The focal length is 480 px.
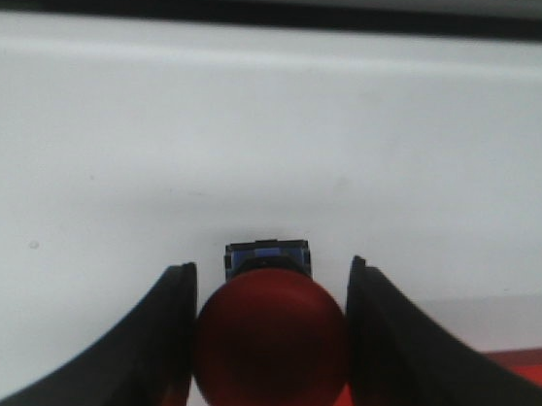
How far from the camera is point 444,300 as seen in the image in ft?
0.906

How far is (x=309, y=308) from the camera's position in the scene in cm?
10.6

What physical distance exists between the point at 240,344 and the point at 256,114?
0.185 meters

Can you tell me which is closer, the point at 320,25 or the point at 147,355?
the point at 147,355

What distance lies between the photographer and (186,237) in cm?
25.9

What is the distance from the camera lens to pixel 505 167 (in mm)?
292

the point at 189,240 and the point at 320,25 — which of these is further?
the point at 320,25

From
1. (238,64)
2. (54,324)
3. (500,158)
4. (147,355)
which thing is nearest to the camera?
(147,355)

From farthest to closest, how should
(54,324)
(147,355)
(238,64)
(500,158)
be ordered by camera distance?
(500,158) → (238,64) → (54,324) → (147,355)

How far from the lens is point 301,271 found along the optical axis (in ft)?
0.406

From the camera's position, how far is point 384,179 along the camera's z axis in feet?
0.919

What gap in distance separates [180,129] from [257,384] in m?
0.184

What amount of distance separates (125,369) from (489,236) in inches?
10.28

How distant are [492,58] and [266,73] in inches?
5.66

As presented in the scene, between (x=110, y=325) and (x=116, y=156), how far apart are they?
0.290ft

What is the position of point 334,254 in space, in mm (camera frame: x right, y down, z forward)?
(36, 30, 272)

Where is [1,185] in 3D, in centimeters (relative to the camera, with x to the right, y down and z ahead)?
(-13.8, -0.9, 24.6)

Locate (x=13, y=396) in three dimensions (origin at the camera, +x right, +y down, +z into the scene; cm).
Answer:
(-3.6, 2.7, 6.8)

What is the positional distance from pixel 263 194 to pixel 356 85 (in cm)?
8.6

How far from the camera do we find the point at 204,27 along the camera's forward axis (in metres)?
0.270

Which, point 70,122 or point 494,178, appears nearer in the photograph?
point 70,122

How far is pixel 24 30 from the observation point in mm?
253

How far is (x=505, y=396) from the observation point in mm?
66
